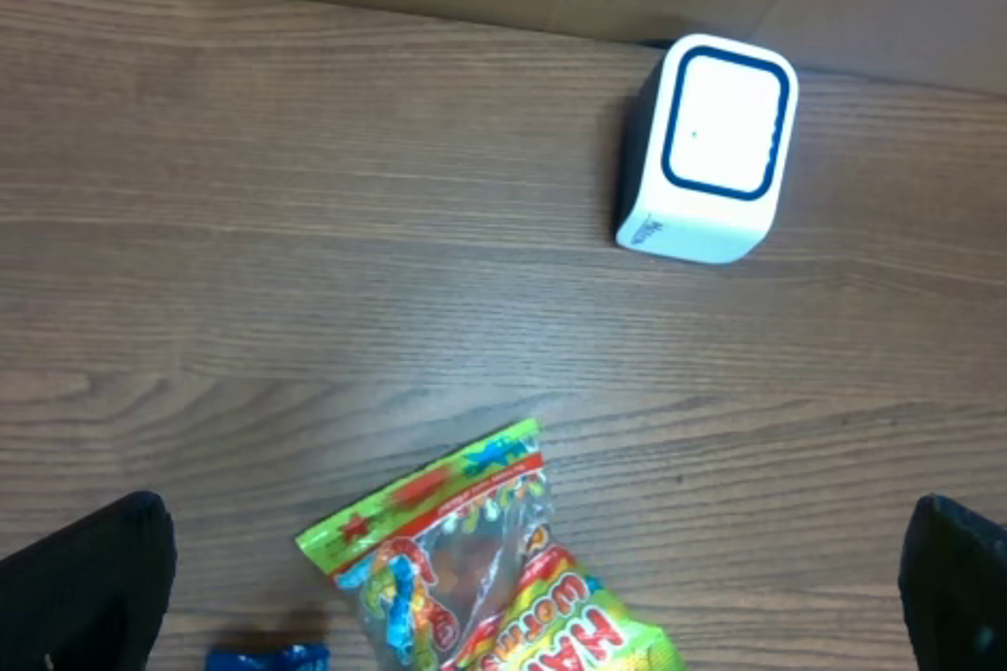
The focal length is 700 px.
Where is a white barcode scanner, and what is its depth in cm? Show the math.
Location: (708, 129)
Edge pixels: (683, 257), (726, 41)
Span in the image = sqrt((726 - 683)^2 + (257 - 41)^2) = 220 px
Actual span ≈ 13.5 cm
Depth = focal length * actual span / span in the image = 700 * 13.5 / 220 = 43.0 cm
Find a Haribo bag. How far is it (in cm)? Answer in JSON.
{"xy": [475, 597], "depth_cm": 35.9}
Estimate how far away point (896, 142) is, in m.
0.537
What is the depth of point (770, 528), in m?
0.442
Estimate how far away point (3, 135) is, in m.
0.401
